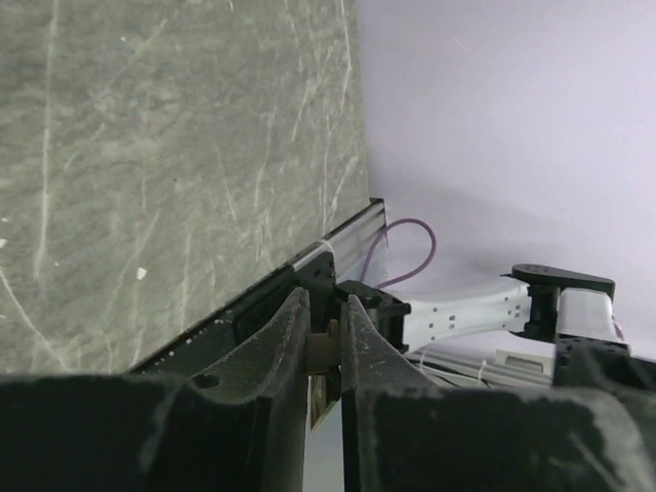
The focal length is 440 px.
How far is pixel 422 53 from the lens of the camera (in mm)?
628

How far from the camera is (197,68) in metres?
0.40

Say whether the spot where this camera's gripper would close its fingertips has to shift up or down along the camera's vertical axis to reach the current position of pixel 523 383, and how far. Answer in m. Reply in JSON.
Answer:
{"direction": "down", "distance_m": 0.215}

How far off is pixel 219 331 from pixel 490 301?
0.32 m

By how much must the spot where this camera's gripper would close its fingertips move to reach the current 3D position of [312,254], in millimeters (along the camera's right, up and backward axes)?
(-21, 7, -438)

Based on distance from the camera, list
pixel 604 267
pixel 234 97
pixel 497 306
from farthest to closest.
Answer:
pixel 604 267
pixel 497 306
pixel 234 97

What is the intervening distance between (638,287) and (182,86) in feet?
2.10

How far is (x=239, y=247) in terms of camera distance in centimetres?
47.4

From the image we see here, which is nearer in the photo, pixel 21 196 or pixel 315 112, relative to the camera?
pixel 21 196

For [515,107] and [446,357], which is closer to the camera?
[515,107]

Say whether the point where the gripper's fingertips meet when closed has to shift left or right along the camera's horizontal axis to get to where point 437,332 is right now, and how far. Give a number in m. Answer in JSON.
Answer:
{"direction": "right", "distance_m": 0.123}

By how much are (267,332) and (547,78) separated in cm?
59.2

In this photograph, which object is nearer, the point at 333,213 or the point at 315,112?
the point at 315,112

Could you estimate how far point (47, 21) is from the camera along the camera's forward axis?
294mm

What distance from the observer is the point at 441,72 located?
0.62 m

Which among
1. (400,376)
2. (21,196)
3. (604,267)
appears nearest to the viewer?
(400,376)

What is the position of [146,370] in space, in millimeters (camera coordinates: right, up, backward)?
(-157, -108, -389)

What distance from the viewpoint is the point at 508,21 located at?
21.94 inches

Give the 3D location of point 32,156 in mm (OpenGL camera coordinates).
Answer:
(-192, 58, -295)

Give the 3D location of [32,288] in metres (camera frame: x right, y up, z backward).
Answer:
(-0.198, -0.029, -0.304)

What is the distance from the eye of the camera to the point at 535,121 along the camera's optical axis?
23.04 inches

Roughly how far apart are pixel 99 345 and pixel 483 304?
0.40 metres

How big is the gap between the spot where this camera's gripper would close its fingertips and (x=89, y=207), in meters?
0.26

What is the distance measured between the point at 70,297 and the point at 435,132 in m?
0.53

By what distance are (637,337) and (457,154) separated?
1.282 ft

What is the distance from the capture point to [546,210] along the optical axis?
0.62 meters

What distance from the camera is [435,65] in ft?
2.05
